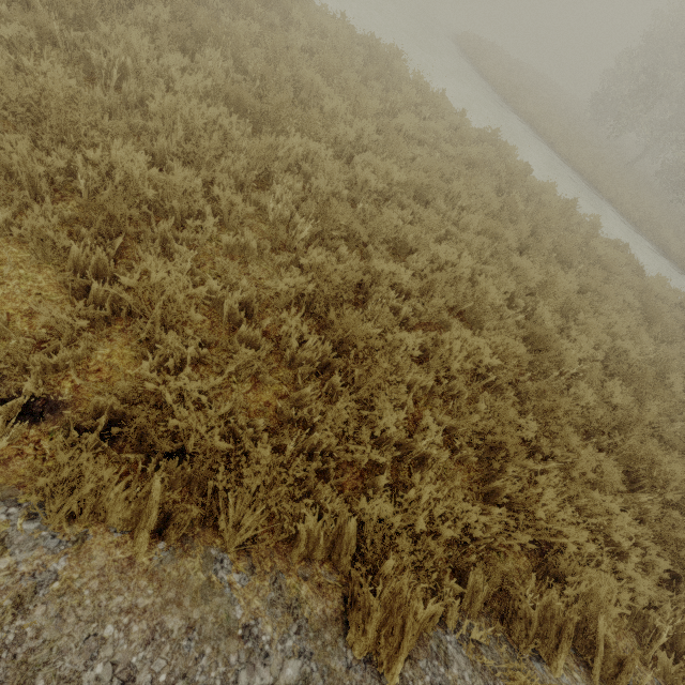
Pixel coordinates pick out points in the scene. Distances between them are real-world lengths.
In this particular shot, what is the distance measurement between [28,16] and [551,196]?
1141 cm

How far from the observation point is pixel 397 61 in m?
10.6

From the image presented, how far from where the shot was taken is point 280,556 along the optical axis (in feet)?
8.30

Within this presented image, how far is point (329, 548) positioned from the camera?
273 centimetres

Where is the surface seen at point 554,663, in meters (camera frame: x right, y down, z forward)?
(1.71, 2.58, 2.76)

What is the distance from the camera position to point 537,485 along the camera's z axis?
12.2ft

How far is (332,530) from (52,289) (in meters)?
3.13

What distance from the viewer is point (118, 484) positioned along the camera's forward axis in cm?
218

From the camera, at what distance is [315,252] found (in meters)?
4.01

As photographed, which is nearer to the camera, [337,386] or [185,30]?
[337,386]

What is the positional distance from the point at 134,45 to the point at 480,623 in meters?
7.68

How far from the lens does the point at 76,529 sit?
201cm

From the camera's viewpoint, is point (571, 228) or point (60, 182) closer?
point (60, 182)

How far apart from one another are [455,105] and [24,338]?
16729 millimetres

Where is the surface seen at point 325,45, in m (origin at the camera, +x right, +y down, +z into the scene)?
(-0.41, -7.30, 8.42)

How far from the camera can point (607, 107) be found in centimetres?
2712

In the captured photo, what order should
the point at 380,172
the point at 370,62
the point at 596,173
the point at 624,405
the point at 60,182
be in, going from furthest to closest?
1. the point at 596,173
2. the point at 370,62
3. the point at 624,405
4. the point at 380,172
5. the point at 60,182

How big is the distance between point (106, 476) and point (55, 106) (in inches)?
142

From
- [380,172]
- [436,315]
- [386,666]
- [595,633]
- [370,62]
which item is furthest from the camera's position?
[370,62]

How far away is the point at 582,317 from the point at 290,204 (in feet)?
19.2

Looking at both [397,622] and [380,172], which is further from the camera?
[380,172]

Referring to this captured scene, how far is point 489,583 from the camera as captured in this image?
119 inches

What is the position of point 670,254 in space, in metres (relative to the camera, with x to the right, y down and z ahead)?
(16.46, -4.43, 17.19)
